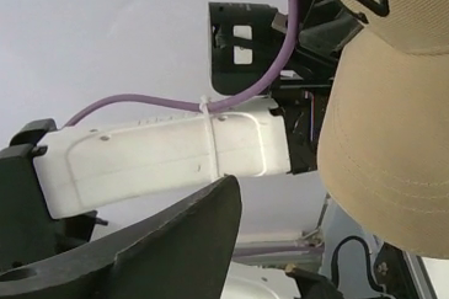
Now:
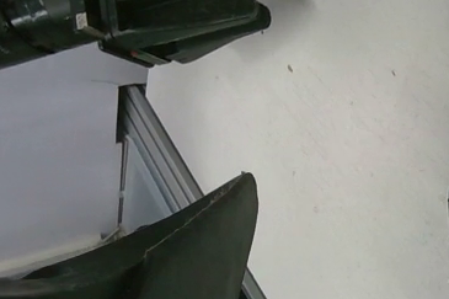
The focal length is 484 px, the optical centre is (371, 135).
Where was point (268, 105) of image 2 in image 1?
out of view
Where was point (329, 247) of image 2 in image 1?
out of view
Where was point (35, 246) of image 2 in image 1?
[253, 230]
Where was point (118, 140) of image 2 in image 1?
hidden
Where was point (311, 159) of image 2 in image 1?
out of view
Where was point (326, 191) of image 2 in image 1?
out of view
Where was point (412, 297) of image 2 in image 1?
out of view
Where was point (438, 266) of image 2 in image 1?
out of view
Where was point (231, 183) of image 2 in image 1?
on the gripper
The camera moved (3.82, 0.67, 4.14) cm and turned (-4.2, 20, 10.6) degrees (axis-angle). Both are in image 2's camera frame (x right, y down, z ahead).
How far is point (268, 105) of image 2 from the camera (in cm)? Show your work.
Match in image 1: out of view, so can't triangulate
Estimated depth ~ 38.6 cm
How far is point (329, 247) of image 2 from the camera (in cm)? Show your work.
Match in image 1: out of view, so can't triangulate
Estimated depth ~ 35.4 cm
